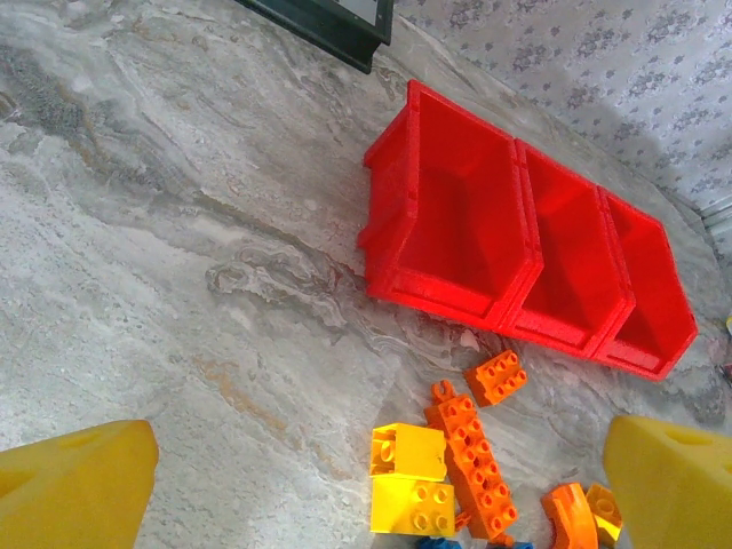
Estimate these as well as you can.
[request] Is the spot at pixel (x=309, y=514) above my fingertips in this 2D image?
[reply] no
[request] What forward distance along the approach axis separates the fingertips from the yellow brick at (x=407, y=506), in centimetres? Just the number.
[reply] 12.4
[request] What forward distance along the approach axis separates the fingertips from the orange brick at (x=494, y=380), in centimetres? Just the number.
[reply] 22.7
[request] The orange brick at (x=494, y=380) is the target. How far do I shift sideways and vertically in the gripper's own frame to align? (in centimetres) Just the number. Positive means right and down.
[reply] (9.7, 16.4)
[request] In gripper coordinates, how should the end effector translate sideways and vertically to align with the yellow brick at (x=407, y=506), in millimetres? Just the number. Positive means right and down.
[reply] (20, 182)
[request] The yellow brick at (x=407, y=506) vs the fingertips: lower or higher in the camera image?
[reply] lower
